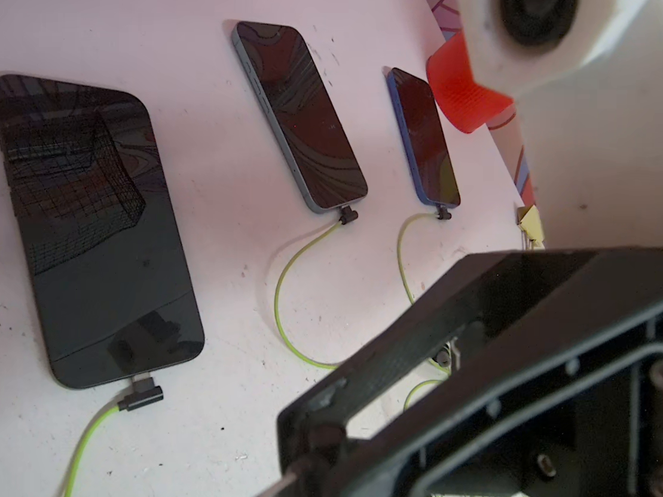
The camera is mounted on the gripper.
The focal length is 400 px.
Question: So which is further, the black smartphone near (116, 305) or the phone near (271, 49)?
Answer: phone

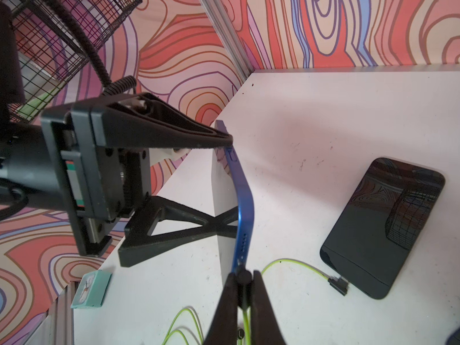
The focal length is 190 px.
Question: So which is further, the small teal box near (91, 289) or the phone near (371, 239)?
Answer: small teal box

